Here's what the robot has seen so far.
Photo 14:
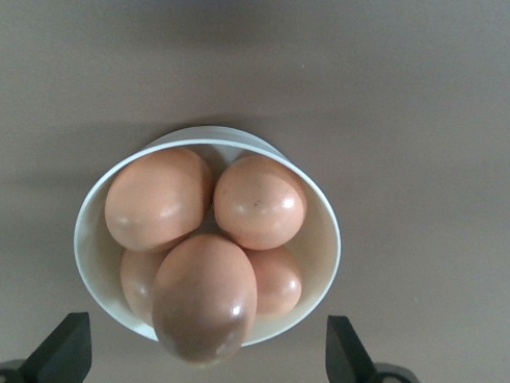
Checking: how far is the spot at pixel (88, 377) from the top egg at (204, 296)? Roughly 7.2 inches in a straight line.
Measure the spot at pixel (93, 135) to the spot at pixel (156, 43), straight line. About 2.2 inches apart.
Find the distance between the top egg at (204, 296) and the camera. About 6.0 inches.
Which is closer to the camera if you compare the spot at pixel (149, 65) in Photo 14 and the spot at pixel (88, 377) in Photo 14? That would be the spot at pixel (149, 65) in Photo 14.
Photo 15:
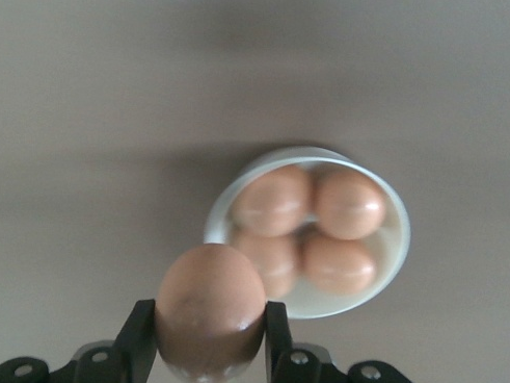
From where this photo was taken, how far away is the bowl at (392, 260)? That's 9.8 inches.
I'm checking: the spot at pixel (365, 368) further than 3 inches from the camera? yep
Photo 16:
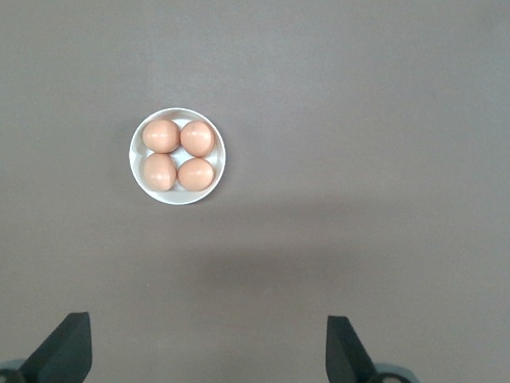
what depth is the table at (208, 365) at Maybe 22.8 inches.
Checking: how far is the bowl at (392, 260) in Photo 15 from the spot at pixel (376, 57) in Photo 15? The distance is about 4.7 inches.
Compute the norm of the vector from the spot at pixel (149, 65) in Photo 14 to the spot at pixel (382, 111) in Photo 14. Looks like 4.4 inches.
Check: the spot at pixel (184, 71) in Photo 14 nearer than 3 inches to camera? nope
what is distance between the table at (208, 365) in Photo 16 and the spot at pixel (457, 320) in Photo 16 My estimate is 14.0 inches.
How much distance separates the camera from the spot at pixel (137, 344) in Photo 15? About 5.1 inches from the camera.
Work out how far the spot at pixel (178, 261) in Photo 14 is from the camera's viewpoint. It's about 6.4 inches away.
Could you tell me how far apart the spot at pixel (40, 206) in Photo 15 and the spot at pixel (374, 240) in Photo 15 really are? They're about 8.9 inches apart.
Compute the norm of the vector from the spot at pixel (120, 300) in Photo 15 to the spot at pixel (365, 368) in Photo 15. 9.8 inches
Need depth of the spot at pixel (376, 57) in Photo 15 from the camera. The spot at pixel (376, 57) in Photo 15 sits about 9.0 inches away.
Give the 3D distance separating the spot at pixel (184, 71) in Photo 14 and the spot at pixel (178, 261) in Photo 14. Straight line: 3.3 inches.
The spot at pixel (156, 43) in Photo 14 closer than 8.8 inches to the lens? yep
